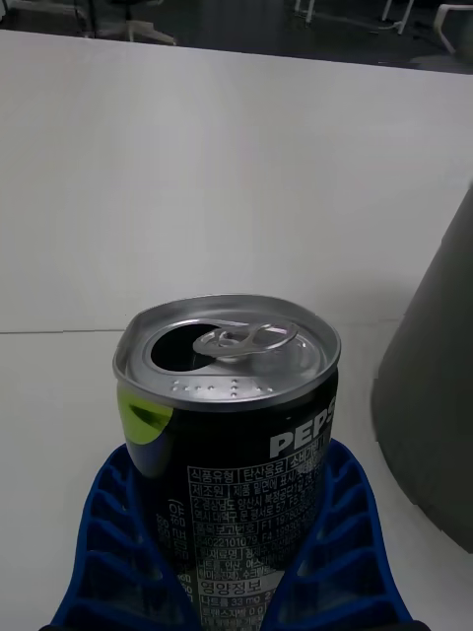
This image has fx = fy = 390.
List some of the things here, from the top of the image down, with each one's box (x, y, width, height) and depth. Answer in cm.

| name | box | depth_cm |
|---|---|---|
| office chair | [98, 0, 79, 45] | 282.2 |
| office chair | [294, 0, 111, 34] | 375.2 |
| dark gray bin | [372, 188, 101, 364] | 18.4 |

